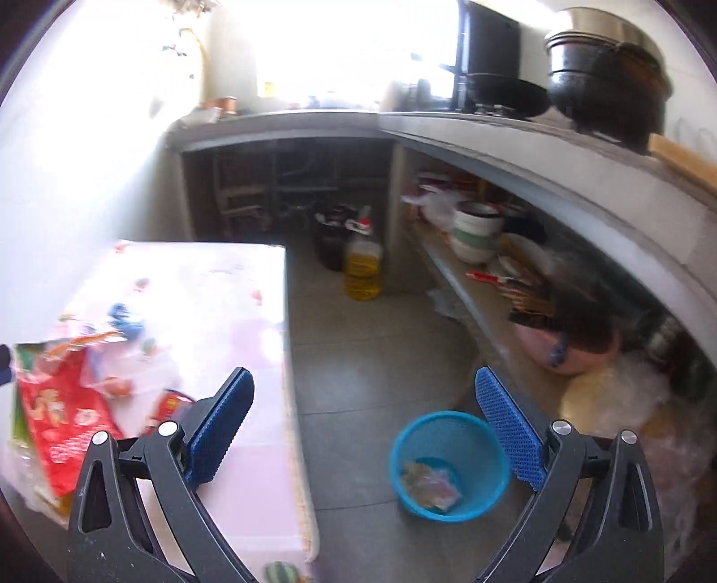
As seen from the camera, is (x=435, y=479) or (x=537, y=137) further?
(x=435, y=479)

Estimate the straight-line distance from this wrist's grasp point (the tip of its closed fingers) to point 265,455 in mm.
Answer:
173

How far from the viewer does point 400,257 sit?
1138 millimetres

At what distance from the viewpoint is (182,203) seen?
103.9 cm

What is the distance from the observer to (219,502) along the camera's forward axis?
0.16 m

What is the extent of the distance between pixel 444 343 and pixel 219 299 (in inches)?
33.15

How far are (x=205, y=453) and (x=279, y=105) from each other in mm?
1746

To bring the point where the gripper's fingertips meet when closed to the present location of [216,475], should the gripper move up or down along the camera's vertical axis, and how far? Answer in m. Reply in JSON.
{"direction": "down", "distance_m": 0.132}

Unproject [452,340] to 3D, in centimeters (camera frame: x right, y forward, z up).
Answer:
(33.3, 103.4, -18.1)

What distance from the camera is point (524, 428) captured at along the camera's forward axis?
66mm

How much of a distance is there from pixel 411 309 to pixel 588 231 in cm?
95.3

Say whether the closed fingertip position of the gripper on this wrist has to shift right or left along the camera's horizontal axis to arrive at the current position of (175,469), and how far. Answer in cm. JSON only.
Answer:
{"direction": "left", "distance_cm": 4.9}

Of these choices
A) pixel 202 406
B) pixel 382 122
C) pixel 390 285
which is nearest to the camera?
pixel 202 406

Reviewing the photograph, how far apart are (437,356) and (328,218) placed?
2.616 feet

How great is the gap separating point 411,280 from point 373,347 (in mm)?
386

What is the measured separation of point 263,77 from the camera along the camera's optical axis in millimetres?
1181

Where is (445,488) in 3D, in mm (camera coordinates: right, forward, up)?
(194, 539, -486)

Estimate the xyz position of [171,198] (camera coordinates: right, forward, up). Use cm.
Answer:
(-89.7, 96.0, 43.5)

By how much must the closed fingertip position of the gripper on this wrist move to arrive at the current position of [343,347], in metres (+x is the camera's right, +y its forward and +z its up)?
(-0.090, 0.849, -0.157)

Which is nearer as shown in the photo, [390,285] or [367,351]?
[367,351]

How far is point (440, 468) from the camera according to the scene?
0.59 metres

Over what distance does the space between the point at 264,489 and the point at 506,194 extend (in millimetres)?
1209

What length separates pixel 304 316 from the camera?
1106mm

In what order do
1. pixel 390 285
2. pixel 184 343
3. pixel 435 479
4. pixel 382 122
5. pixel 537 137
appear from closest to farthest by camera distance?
1. pixel 537 137
2. pixel 184 343
3. pixel 435 479
4. pixel 382 122
5. pixel 390 285

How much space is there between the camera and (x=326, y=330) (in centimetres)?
104.7

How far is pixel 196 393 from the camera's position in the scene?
10.08 inches

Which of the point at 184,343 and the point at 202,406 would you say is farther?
the point at 184,343
